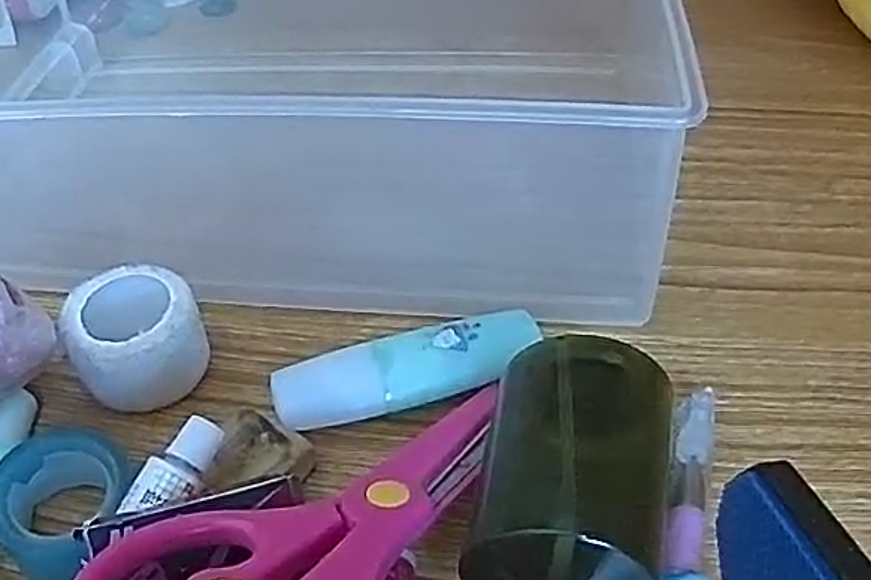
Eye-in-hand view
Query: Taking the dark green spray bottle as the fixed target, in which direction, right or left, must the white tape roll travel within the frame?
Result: right
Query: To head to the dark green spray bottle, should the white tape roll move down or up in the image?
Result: down
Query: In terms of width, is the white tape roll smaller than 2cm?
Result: no
